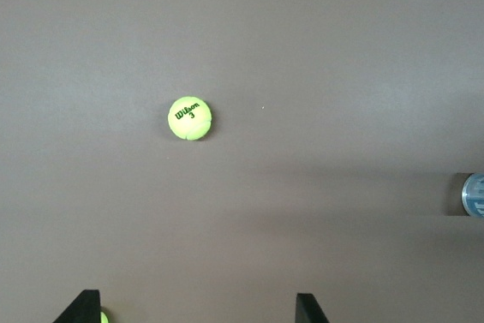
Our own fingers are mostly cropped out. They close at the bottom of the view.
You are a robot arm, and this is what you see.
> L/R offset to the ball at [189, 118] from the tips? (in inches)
left by 1.4 in
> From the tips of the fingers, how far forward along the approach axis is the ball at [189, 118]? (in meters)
0.356 m
